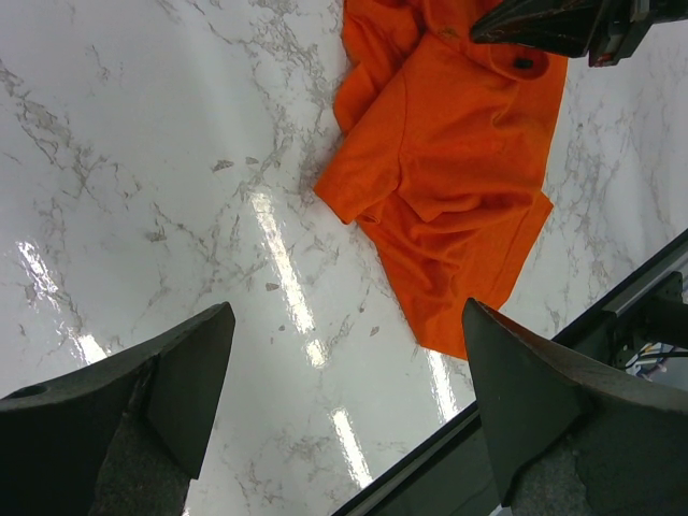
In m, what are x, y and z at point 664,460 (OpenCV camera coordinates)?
(0.041, 0.026, 0.054)

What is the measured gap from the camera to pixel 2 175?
22.1 centimetres

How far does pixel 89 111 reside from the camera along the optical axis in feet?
0.778

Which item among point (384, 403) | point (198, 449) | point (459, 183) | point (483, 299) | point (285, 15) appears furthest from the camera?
point (483, 299)

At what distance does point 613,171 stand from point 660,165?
0.124m

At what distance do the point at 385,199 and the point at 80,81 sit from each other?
20.7cm

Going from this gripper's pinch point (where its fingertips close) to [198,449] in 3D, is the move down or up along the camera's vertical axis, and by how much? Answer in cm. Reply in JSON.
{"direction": "down", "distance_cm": 3.4}

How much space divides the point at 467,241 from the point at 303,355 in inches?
6.62

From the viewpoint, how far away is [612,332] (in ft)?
1.861

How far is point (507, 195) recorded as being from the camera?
0.359 m

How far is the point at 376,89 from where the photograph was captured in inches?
12.67

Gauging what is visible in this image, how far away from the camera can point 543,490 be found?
88 millimetres

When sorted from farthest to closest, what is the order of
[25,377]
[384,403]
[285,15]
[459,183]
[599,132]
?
[599,132] → [384,403] → [459,183] → [285,15] → [25,377]

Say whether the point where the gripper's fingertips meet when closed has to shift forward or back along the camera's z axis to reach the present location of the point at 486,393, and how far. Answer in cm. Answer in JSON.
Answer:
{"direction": "back", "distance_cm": 2.5}

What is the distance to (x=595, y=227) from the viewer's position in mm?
522

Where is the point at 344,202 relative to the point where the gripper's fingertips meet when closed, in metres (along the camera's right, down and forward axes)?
(-0.002, -0.059, 0.149)

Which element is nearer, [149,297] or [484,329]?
[484,329]

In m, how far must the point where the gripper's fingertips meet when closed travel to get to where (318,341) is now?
0.195

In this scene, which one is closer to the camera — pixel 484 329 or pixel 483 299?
pixel 484 329

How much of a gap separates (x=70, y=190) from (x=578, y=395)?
266 millimetres

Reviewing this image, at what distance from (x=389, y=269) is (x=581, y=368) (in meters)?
0.262

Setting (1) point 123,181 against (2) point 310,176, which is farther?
(2) point 310,176

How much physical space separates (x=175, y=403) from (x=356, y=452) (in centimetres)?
30.9

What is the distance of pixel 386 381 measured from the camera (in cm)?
38.0

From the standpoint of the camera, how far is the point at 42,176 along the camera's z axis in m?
0.230

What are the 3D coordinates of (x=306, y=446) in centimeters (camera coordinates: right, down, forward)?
(-3.5, 15.4, 34.5)

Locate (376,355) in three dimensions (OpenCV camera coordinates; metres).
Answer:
(0.023, 0.084, 0.370)
